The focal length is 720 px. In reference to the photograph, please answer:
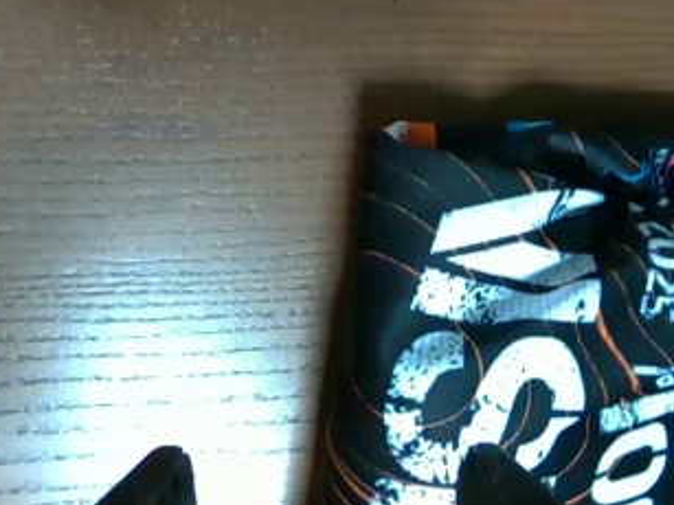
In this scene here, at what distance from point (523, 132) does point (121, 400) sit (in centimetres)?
13.6

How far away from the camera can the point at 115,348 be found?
197 millimetres

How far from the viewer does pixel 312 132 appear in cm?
19.2

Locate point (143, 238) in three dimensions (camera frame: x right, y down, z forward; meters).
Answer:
(-0.052, -0.004, 0.189)

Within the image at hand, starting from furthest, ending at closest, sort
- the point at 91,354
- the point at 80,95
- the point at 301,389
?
the point at 301,389 → the point at 91,354 → the point at 80,95

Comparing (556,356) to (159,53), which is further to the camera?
(556,356)

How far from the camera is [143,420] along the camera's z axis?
0.206m

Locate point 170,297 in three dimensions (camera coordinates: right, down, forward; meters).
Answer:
(-0.046, 0.012, 0.196)

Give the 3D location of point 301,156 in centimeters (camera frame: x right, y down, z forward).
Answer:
(-1.0, -2.6, 19.4)

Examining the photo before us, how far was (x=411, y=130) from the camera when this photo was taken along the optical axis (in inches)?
7.59

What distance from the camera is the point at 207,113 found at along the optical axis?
0.602ft

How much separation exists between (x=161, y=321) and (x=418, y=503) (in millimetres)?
88

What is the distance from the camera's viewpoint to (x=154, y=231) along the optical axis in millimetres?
190

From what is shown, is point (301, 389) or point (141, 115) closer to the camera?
point (141, 115)

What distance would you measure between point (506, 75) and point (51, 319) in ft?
0.467

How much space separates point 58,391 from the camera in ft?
0.644

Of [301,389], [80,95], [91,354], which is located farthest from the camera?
[301,389]

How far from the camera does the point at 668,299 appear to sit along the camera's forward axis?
0.656 ft

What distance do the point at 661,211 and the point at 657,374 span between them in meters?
0.047

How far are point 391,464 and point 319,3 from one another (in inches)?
4.91

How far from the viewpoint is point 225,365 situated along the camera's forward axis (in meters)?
0.207

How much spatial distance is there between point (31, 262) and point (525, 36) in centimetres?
14.8

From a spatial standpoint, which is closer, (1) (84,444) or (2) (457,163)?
(2) (457,163)
